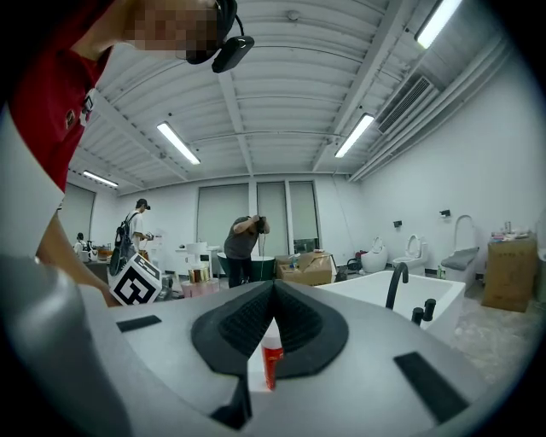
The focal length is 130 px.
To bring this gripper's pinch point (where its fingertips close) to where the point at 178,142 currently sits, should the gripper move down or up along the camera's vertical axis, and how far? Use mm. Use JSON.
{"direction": "up", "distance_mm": 1359}

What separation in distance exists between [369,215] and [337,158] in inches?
75.81

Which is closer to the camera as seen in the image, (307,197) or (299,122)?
(299,122)

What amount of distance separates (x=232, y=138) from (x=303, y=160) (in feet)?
6.124

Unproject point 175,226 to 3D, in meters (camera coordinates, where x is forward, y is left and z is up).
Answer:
(3.367, 2.993, -0.280)

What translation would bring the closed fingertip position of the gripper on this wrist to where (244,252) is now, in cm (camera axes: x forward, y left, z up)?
(173.5, 42.8, -46.0)

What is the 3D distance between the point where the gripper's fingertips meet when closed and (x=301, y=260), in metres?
2.273

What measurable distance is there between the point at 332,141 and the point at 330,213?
1992 mm

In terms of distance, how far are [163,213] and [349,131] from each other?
5.504 m

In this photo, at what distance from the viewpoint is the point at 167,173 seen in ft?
10.429

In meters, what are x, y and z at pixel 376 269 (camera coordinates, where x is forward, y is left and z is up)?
(2.400, -2.364, -1.196)

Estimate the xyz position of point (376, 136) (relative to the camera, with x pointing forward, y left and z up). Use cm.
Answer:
(215.5, -229.2, 179.7)

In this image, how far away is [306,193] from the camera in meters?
3.731

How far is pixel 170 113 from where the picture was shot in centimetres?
144.0

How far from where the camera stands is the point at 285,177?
367.5cm

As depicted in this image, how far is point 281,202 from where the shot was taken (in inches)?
143.08

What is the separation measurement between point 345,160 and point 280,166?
188.0 centimetres

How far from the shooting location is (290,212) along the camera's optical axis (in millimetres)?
3514

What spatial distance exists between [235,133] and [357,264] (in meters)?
3.967

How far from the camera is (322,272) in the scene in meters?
1.789

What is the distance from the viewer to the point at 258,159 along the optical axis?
10.286ft

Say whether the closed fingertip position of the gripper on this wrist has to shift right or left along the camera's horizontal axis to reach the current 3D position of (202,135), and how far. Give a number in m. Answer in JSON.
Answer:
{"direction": "left", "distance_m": 1.395}

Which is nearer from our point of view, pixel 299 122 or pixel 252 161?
pixel 299 122

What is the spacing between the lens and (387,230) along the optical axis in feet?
8.705

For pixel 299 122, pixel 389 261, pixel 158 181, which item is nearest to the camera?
pixel 299 122

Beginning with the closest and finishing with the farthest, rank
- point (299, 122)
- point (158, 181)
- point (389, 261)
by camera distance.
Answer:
1. point (299, 122)
2. point (389, 261)
3. point (158, 181)

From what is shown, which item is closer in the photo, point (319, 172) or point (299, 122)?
point (299, 122)
